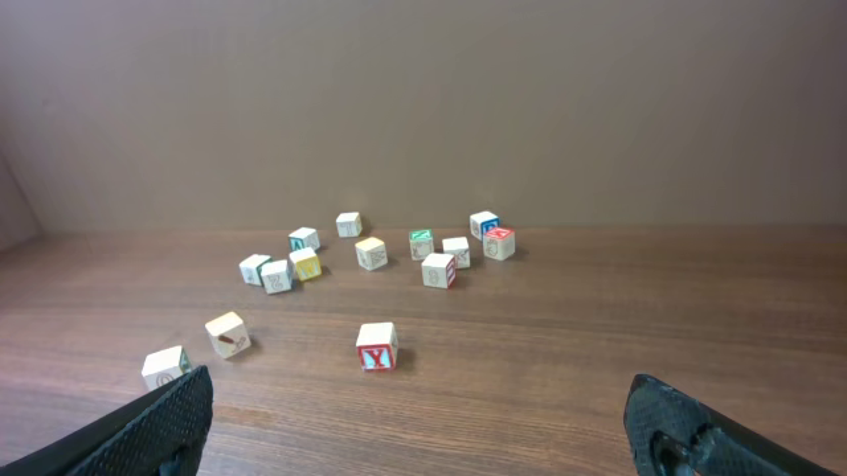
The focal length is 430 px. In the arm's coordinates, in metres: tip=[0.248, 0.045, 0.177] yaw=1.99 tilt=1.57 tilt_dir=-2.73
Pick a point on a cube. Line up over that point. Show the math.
Cube: at (377, 335)
Spot straight below the gripper: below the image
Gap right in the image ≈ -0.057 m
Gap up in the image ≈ 0.240 m
Image right, in the arm's axes = (cos(yaw), sin(yaw)) = (cos(1.99), sin(1.99)) = (-0.407, 0.913)
Image up, in the arm's axes = (-sin(yaw), cos(yaw)) = (-0.913, -0.407)
Move = gap right × image right + gap up × image up = -0.057 × (-0.407, 0.913) + 0.240 × (-0.913, -0.407) = (-0.196, -0.150) m
Target = tip + move = (0.248, 0.045) + (-0.196, -0.150) = (0.052, -0.105) m
Distance to move = √((-0.196)² + (-0.150)²) = 0.247 m
Lined up already (within 0.02 m)? 0.247 ≥ 0.02, so no
